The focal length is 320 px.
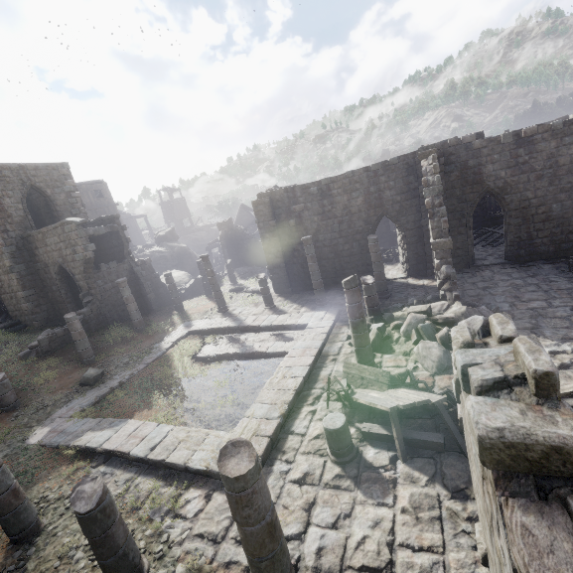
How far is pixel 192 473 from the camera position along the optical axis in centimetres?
836

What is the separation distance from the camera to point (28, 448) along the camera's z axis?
11.2 meters

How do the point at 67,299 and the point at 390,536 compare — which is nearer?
the point at 390,536

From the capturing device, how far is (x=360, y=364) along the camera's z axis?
10066 mm

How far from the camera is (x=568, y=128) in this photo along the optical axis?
13917 mm

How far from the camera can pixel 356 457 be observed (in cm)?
762

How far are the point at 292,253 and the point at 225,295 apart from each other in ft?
22.6

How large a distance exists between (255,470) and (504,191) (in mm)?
17748

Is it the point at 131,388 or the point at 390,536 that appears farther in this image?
the point at 131,388

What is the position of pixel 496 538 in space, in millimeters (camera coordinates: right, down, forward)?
(2029, 2431, 3097)

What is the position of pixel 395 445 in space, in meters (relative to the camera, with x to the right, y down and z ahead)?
(2.62, 3.78, 7.64)

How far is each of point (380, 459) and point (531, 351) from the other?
5634 mm

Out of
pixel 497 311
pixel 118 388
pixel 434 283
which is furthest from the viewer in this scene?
pixel 434 283

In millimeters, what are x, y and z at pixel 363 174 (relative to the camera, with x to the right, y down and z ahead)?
(4445, -6421, 17797)

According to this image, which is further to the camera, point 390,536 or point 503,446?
point 390,536

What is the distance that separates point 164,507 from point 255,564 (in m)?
4.65

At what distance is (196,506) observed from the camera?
7.52m

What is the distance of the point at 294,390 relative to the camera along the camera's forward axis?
1026cm

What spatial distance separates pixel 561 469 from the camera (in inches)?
95.1

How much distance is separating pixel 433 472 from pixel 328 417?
8.02 feet

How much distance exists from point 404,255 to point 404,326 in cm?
793

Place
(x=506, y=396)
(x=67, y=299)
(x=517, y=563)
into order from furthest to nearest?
(x=67, y=299) > (x=506, y=396) > (x=517, y=563)

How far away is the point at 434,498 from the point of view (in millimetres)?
6260
